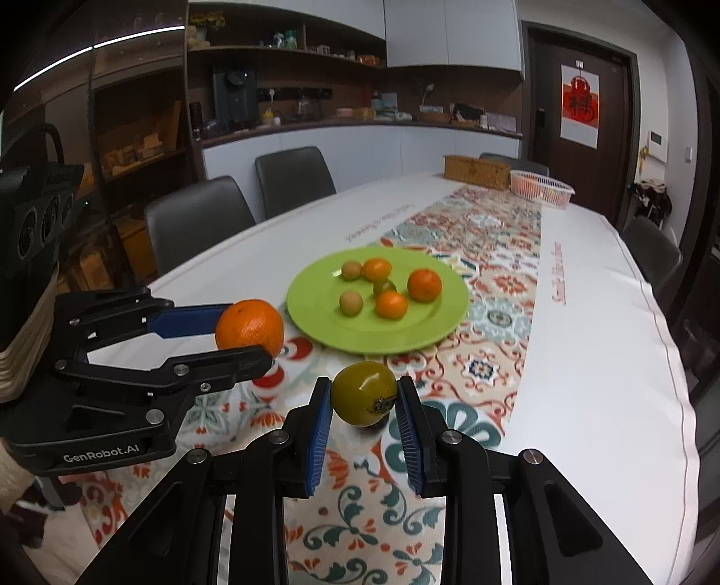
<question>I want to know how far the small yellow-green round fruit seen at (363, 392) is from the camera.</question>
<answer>103 mm.</answer>
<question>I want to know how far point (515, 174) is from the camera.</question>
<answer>840 mm.</answer>
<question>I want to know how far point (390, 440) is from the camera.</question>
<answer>200 mm.</answer>
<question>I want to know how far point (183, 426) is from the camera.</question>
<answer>203 mm.</answer>
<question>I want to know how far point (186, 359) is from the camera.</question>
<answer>100 mm.</answer>
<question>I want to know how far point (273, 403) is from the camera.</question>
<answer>230 mm.</answer>
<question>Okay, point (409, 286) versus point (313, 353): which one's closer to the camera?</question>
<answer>Point (313, 353).</answer>
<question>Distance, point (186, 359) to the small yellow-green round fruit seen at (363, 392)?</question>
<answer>77 mm.</answer>
